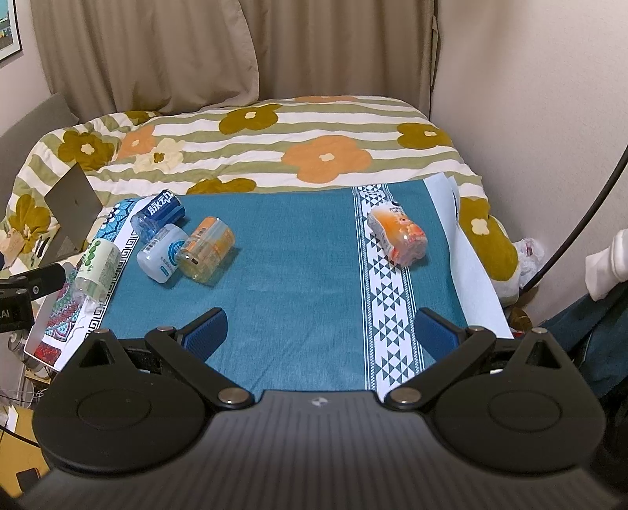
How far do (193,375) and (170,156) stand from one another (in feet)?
3.978

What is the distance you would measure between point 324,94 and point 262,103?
14.45 inches

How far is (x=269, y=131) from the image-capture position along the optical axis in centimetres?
108.4

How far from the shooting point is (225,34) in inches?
42.73

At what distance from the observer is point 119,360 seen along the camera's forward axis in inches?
2.45

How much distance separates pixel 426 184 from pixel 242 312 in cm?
41.0

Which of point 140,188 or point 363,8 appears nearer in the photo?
point 140,188

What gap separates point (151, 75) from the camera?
1.256m

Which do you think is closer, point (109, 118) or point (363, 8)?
point (363, 8)

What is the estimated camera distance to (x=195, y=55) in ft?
3.833

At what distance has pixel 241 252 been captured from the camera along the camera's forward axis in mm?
443

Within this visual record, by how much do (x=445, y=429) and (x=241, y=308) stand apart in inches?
14.16

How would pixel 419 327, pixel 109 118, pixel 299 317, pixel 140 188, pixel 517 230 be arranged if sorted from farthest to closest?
pixel 109 118, pixel 140 188, pixel 517 230, pixel 299 317, pixel 419 327

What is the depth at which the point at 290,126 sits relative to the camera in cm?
109.2

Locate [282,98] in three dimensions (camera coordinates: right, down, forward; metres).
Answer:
(-0.196, -0.771, 1.443)

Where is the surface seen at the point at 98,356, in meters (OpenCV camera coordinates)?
(-0.070, 0.037, 0.068)

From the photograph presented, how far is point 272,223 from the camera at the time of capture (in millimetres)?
483

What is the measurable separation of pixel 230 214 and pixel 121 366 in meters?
0.466

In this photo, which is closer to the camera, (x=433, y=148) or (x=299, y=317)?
(x=299, y=317)

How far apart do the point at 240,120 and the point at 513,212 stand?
3.712ft

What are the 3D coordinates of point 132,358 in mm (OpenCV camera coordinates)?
(-61, 38, 76)

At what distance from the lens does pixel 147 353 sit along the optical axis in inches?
3.05

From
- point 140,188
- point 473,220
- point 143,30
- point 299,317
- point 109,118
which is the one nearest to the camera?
point 299,317
